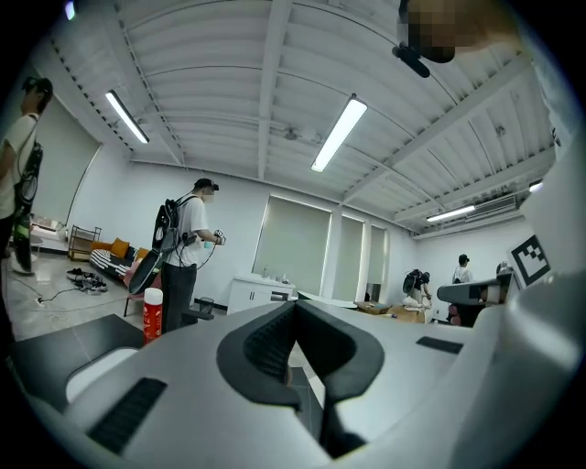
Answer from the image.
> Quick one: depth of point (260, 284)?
About 210.6 cm.
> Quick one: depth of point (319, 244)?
About 322.1 cm.
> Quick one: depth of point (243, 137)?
About 193.1 cm.
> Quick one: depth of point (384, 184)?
About 243.0 cm.
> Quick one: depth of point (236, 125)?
About 167.2 cm.
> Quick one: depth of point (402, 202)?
About 283.2 cm.
